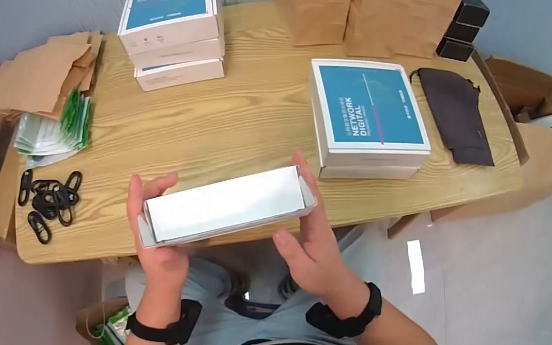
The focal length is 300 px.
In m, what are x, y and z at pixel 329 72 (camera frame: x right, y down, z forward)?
(0.093, -0.166, 0.472)

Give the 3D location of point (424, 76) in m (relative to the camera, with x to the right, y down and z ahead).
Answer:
(0.345, -0.222, 0.595)

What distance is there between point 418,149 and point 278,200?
0.841 ft

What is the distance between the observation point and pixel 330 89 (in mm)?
457

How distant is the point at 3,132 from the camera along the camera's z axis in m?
0.518

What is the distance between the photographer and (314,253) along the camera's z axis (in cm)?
32.2

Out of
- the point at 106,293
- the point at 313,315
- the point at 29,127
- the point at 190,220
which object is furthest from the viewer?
the point at 106,293

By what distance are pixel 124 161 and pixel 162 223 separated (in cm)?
26.7

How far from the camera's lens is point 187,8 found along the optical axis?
45.7cm

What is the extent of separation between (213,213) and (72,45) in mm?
638

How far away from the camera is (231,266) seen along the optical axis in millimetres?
1109

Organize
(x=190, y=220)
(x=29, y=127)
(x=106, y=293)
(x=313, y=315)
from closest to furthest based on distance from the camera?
(x=190, y=220) < (x=313, y=315) < (x=29, y=127) < (x=106, y=293)

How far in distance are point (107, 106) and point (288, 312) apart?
592 millimetres

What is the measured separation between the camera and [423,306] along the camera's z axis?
120.6cm

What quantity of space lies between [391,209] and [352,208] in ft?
0.250

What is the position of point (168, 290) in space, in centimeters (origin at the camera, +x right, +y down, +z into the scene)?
(-12.3, 13.9, 31.3)

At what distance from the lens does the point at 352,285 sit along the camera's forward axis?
34.7 centimetres

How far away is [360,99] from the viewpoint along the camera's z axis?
1.491 feet

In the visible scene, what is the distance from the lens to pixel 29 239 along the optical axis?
1.403 feet

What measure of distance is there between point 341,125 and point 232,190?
20.7 centimetres

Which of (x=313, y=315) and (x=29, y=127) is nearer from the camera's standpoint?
(x=313, y=315)

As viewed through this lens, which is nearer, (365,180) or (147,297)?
(147,297)
